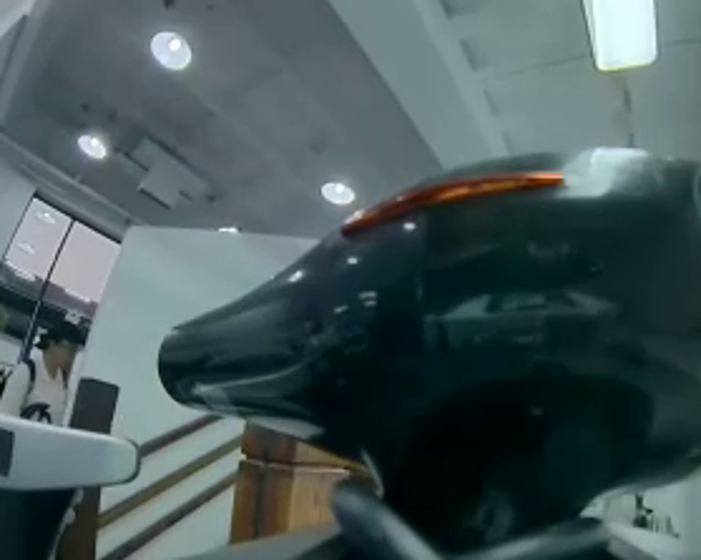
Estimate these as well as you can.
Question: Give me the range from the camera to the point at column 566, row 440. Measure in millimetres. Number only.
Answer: 62

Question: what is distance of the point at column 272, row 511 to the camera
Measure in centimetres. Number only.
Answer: 62.4

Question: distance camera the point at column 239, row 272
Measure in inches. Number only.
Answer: 95.0

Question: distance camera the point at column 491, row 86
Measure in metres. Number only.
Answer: 1.443

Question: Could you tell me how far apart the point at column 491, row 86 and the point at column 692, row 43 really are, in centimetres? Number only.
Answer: 80.7

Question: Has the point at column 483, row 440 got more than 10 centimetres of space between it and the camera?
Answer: No

